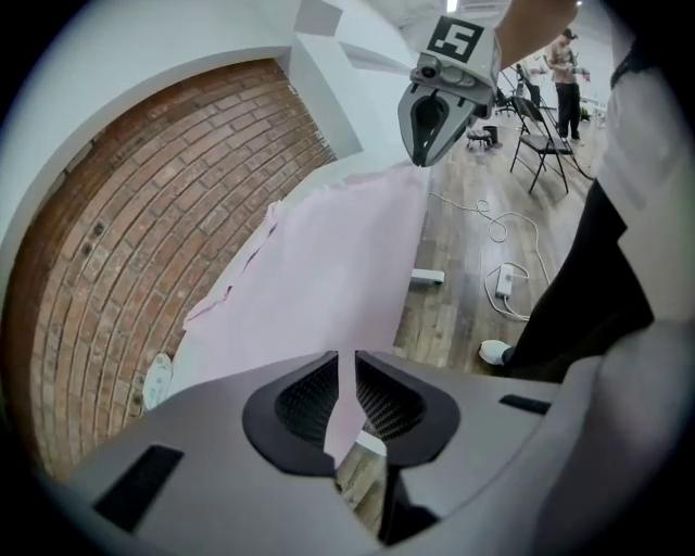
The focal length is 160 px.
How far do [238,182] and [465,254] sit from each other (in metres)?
1.263

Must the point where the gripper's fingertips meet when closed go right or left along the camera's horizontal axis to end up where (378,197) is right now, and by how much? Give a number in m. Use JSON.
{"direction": "right", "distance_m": 0.048}

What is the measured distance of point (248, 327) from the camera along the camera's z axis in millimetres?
226

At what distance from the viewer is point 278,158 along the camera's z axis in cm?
61.4

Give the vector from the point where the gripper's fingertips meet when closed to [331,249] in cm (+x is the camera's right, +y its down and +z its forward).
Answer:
(-3.1, -9.3, 13.5)

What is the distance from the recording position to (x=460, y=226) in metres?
1.038

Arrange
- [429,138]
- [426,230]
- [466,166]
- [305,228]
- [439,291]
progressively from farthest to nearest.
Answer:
[466,166], [426,230], [439,291], [305,228], [429,138]

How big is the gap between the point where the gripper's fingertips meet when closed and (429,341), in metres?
0.813

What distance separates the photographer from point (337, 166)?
59.3 centimetres

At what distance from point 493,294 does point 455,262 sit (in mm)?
304

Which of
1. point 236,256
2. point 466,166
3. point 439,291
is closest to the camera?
point 236,256

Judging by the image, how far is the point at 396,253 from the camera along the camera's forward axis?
18.7cm

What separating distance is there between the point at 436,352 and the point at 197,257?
1080 mm

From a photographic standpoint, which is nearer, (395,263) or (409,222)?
(395,263)

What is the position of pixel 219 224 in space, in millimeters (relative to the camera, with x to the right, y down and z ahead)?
(-456, -182, 484)

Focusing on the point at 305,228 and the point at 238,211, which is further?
the point at 238,211

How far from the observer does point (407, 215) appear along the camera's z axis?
0.217 metres

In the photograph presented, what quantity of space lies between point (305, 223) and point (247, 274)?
178 millimetres

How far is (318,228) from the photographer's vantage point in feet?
0.961

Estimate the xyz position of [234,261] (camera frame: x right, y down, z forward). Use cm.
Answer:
(-38.2, -4.6, 48.5)

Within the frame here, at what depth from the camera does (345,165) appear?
549 millimetres

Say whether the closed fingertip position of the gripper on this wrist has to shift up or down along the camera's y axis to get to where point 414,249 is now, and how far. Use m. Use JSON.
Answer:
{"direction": "up", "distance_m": 0.085}

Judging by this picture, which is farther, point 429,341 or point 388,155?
point 429,341

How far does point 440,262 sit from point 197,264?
123.1 centimetres

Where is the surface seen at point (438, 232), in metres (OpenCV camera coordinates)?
(0.677, -0.313, 1.099)

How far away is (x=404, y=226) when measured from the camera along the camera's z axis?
8.18 inches

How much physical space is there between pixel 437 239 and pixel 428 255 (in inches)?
6.46
